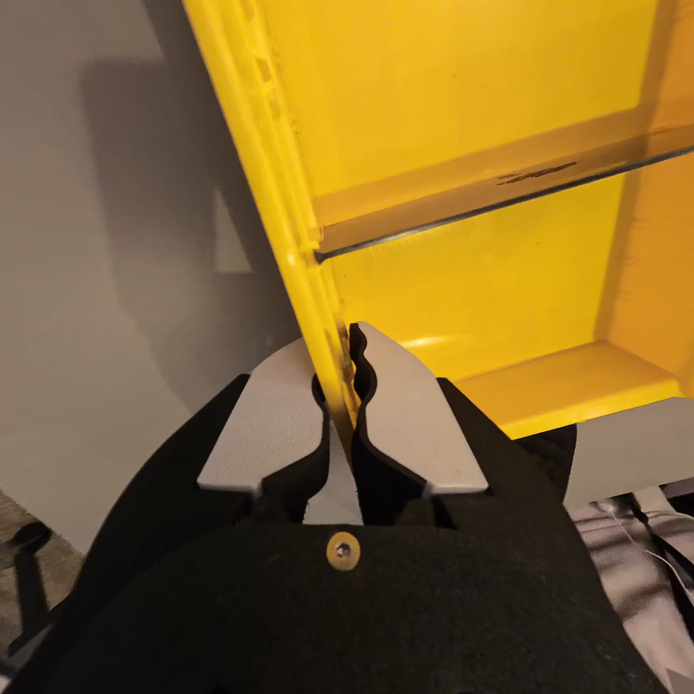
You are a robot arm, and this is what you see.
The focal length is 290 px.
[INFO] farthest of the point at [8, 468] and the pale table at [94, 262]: The point at [8, 468]
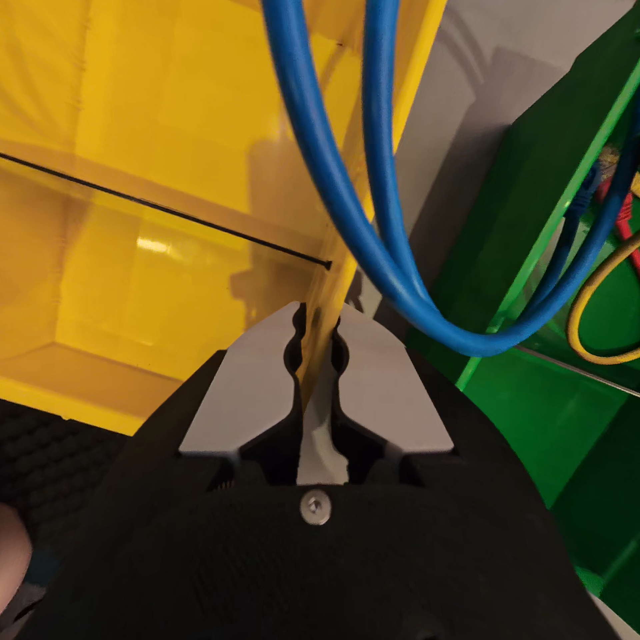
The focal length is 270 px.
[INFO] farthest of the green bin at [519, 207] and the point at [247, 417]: The green bin at [519, 207]
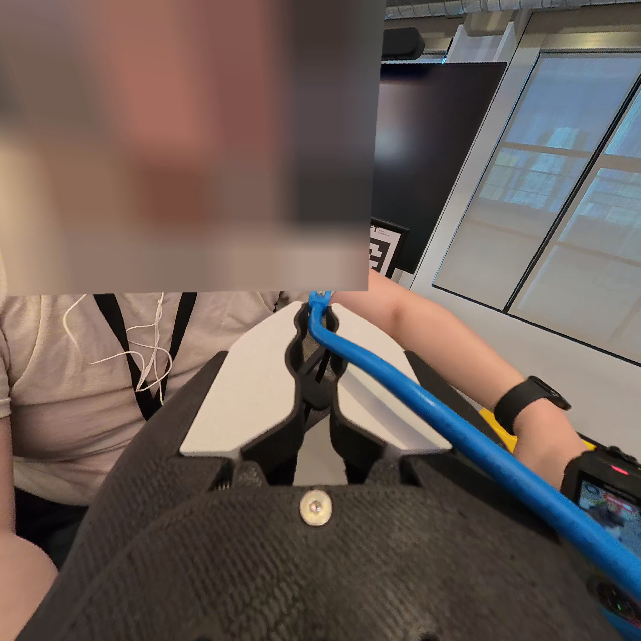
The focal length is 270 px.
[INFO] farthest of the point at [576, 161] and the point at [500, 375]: The point at [576, 161]
